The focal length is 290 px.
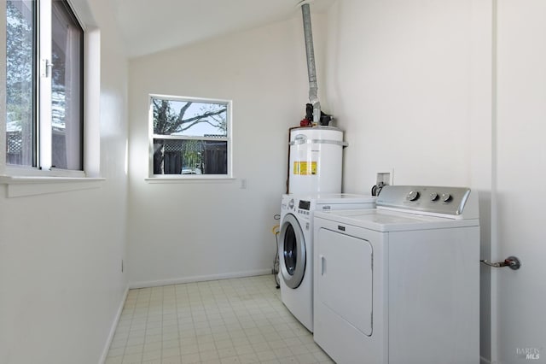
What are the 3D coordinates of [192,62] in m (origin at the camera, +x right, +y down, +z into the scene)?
(-0.90, -1.33, 3.24)

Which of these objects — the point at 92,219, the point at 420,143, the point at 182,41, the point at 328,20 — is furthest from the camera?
the point at 328,20

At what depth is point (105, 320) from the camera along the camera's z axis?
1.90 metres

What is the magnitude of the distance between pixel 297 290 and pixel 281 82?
95.3 inches

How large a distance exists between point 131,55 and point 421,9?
104 inches

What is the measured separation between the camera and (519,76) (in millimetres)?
1617

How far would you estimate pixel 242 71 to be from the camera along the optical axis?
3441 millimetres

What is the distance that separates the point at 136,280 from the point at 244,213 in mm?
1351

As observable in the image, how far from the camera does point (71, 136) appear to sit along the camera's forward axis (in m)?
1.57

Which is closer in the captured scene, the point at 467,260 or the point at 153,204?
the point at 467,260

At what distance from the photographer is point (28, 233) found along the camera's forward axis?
85 cm

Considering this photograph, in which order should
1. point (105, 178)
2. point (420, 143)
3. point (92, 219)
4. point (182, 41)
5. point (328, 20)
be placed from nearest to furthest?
point (92, 219)
point (105, 178)
point (420, 143)
point (182, 41)
point (328, 20)

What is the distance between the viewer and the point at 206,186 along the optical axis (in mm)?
3328

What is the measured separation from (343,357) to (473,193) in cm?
123

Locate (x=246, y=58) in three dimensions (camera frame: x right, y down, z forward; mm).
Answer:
(-308, -1460, 3445)

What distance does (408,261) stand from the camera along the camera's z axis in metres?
1.51

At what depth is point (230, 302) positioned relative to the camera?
9.11 feet

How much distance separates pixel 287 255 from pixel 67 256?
6.01 feet

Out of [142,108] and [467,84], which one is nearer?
[467,84]

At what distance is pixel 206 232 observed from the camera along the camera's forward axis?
11.0 ft

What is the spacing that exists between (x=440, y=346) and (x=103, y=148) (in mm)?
2277

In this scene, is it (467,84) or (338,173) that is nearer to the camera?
(467,84)

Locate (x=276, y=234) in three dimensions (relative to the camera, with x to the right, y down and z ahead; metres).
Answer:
(0.05, 0.64, 3.55)
